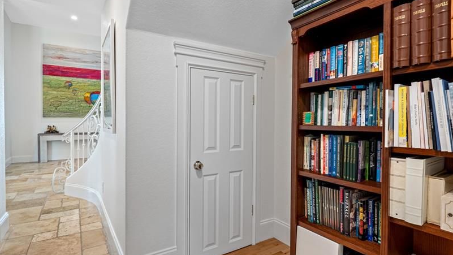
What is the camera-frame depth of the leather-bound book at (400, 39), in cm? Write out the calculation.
Edges: (401, 4), (401, 67)
True span across the view ≈ 32.9 cm
Apparent span = 67 - 4 = 63 px
Focal length ≈ 230 px
Depth = focal length · true span / apparent span = 230 · 32.9 / 63 = 120.1 cm
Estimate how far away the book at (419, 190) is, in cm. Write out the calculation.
Edges: (425, 157), (422, 225)
True span across the view ≈ 33.8 cm
Apparent span = √((425 - 422)² + (225 - 157)²) = 68 px
Depth = focal length · true span / apparent span = 230 · 33.8 / 68 = 114.3 cm
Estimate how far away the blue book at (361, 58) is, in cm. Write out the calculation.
Edges: (361, 38), (361, 73)
True span across the view ≈ 22.1 cm
Apparent span = 73 - 38 = 35 px
Depth = focal length · true span / apparent span = 230 · 22.1 / 35 = 145.2 cm
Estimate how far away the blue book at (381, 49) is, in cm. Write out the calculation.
Edges: (381, 32), (380, 70)
True span across the view ≈ 22.5 cm
Apparent span = √((381 - 380)² + (70 - 32)²) = 38 px
Depth = focal length · true span / apparent span = 230 · 22.5 / 38 = 136.2 cm
